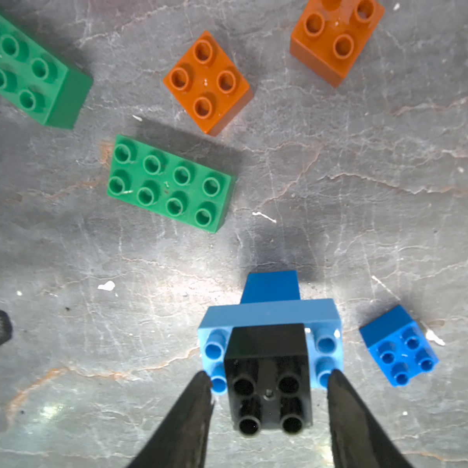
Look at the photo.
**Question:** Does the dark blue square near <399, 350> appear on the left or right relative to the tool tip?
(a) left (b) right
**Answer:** (b)

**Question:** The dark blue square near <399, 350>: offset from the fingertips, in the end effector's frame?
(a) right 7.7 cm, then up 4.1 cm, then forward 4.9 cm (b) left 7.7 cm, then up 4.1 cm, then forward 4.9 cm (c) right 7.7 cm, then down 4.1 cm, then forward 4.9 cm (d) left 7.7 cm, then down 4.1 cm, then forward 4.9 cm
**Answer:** (c)

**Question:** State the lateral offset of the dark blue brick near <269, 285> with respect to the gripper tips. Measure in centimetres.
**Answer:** left 0.1 cm

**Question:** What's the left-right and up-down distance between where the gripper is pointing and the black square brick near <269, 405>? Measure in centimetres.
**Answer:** left 0.1 cm, then down 1.0 cm

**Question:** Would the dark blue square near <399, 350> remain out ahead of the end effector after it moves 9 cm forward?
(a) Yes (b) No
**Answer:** (b)

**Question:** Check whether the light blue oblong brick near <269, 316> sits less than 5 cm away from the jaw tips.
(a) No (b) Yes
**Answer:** (b)

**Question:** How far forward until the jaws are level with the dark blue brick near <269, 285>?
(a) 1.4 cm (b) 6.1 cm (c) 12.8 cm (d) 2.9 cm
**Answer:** (b)

